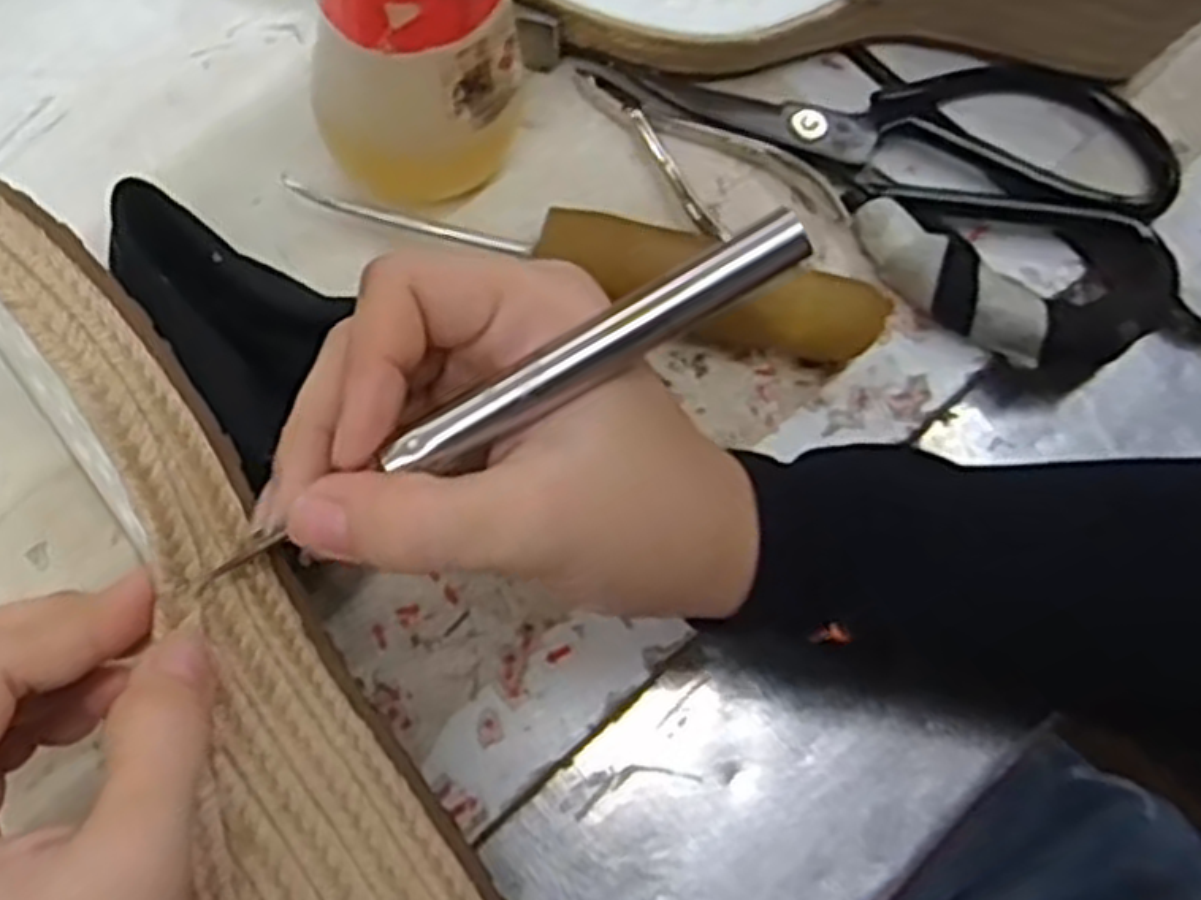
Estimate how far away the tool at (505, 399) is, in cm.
24.6
